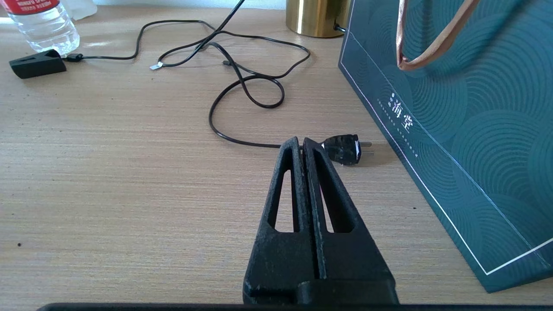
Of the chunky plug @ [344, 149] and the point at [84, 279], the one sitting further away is the chunky plug @ [344, 149].
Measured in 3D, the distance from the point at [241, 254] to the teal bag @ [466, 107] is 7.1 inches.
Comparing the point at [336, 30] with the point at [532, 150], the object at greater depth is the point at [336, 30].
